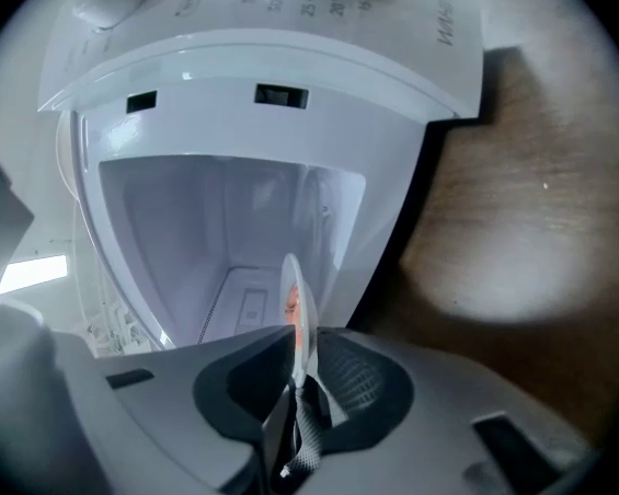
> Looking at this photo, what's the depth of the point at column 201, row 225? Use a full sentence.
The distance from the camera to the point at column 201, row 225 is 0.252 m.
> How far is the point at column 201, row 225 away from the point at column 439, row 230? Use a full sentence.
The point at column 201, row 225 and the point at column 439, row 230 are 0.315 m apart.
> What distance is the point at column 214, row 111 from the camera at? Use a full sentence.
The distance from the camera to the point at column 214, row 111 is 0.058 m.
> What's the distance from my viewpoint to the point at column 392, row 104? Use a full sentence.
The point at column 392, row 104 lies at roughly 0.062 m from the camera.
